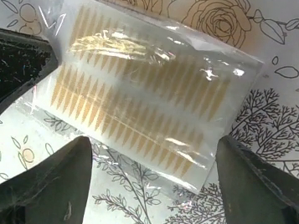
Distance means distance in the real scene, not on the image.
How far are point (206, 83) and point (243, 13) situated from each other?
0.03 meters

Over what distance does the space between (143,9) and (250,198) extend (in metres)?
0.09

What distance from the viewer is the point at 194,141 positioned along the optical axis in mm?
155

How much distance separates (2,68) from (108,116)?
0.05 m

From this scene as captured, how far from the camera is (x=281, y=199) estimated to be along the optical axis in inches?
3.20

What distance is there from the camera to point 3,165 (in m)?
0.20

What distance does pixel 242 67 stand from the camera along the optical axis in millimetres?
143

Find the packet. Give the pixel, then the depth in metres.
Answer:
(141, 87), 0.158 metres

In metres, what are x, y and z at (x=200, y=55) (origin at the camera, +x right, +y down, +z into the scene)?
(0.021, -0.023, 0.147)

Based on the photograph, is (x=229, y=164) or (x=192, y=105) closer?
(x=229, y=164)

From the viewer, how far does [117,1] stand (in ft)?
0.52

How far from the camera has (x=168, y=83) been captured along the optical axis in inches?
6.06

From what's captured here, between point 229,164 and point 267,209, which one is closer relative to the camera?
point 267,209

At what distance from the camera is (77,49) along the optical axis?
0.547 feet

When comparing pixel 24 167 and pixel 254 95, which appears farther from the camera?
pixel 24 167

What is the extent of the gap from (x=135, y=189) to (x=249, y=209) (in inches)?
3.16

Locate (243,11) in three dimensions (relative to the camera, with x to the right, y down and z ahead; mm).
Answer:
(37, -40, 141)

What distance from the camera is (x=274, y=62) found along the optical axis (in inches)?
5.52
